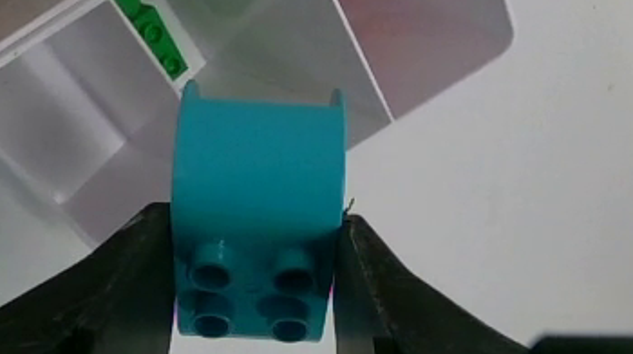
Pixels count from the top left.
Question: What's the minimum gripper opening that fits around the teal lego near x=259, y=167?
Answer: 3.1 centimetres.

